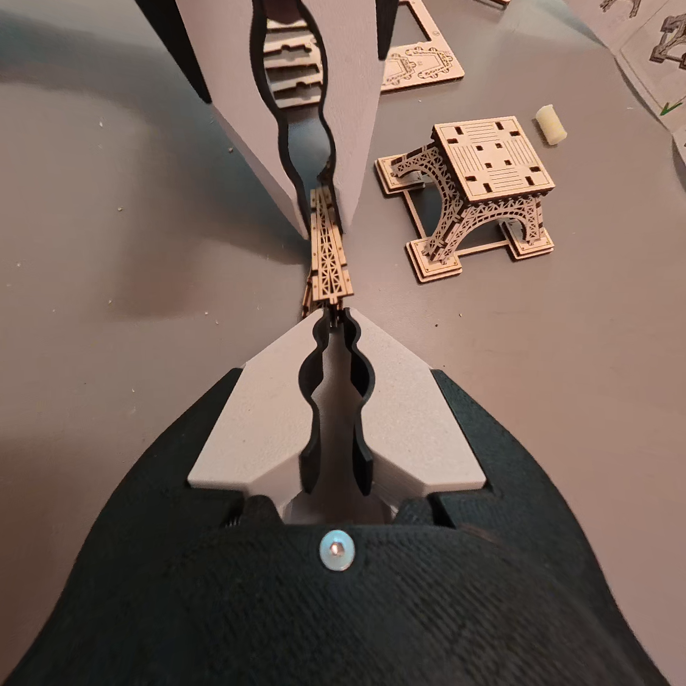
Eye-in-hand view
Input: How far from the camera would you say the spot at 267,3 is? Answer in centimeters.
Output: 13.1
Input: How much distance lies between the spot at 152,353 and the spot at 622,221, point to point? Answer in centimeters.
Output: 28.1
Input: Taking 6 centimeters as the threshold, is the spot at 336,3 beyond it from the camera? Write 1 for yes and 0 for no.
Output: 1
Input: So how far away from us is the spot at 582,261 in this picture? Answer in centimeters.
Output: 18.2
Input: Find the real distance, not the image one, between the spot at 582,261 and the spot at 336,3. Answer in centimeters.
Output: 17.7
